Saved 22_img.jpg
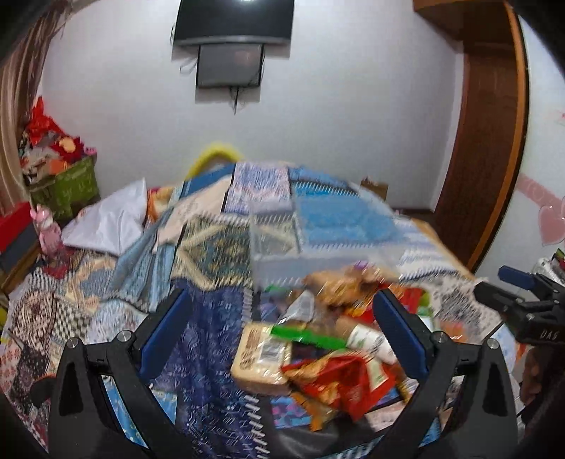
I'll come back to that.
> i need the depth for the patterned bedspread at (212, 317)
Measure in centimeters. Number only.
27.2
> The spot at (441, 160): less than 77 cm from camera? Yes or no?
no
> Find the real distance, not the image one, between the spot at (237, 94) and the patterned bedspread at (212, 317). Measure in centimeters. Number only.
131.8
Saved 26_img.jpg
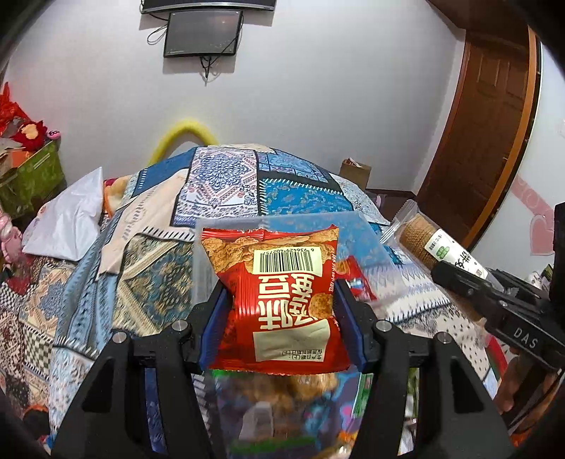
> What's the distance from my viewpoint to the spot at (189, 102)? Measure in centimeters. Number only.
100.7
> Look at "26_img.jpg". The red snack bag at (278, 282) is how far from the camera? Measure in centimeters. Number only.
9.7
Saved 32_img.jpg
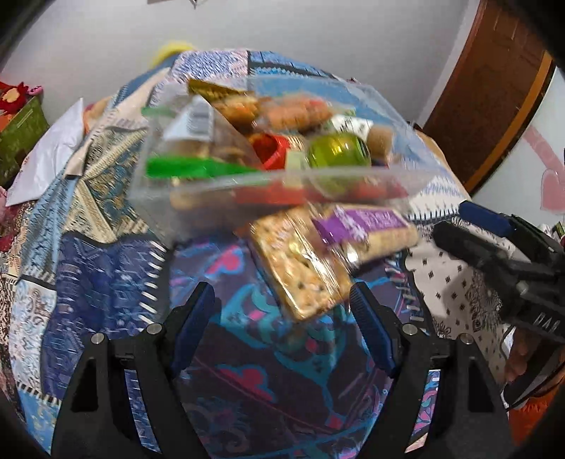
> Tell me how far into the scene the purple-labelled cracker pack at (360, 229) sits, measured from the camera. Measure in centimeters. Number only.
12.2
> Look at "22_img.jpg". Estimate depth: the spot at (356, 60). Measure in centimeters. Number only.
112.8
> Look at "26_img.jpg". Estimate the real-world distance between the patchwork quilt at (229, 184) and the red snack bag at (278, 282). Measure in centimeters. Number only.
39.9
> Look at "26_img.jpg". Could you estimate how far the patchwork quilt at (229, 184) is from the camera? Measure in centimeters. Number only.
45.9
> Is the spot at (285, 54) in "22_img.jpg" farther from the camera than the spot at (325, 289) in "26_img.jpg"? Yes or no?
yes
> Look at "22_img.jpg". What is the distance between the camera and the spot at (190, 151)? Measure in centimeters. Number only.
128.8
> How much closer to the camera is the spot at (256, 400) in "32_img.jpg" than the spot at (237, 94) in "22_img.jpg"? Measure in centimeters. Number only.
105.3
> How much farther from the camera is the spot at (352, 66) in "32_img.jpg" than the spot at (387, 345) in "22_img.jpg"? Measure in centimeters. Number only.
95.7
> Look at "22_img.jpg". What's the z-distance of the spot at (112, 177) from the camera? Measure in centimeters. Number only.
120.7
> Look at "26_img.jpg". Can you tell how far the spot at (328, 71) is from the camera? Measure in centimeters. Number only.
107.7
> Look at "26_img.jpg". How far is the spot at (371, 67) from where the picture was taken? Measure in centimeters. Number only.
109.2
